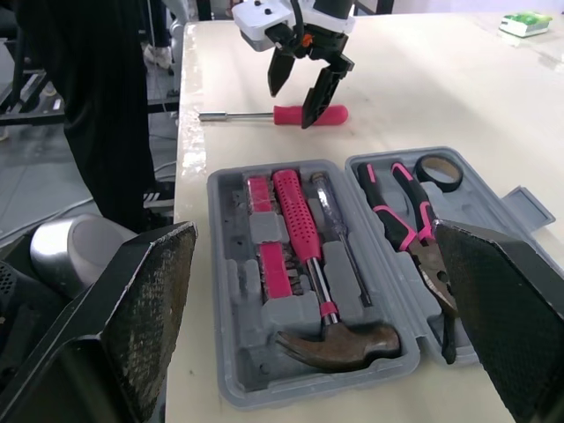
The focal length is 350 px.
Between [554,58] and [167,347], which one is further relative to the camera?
[554,58]

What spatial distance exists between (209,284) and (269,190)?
10.1 centimetres

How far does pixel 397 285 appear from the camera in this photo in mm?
242

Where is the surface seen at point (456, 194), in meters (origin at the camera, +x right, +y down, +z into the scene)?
(0.161, -0.015, 0.312)

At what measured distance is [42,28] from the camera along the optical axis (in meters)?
0.74

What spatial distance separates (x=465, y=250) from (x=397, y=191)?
0.23m

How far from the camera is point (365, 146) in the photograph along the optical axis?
38.0 centimetres

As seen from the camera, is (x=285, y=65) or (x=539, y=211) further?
(x=285, y=65)

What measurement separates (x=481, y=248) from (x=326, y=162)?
0.847 ft

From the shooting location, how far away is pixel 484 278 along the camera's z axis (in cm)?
7.6

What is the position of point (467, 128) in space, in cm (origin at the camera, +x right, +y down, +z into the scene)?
(22.6, -10.0, 41.2)

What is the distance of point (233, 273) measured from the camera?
0.25 meters

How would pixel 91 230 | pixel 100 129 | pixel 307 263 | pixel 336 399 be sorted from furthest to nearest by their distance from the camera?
pixel 100 129
pixel 91 230
pixel 307 263
pixel 336 399

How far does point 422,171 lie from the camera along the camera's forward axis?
0.33 meters

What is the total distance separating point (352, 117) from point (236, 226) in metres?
0.22

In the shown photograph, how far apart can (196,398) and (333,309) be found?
101 millimetres

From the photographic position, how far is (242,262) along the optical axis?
0.26m

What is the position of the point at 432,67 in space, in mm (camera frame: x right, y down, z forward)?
(235, -224, 531)

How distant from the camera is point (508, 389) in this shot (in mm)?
68

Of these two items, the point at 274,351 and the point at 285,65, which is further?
the point at 285,65

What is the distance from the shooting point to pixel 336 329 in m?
0.22

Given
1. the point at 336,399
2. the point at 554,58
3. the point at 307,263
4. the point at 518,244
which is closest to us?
the point at 518,244

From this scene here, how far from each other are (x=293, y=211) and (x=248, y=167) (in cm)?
7.0
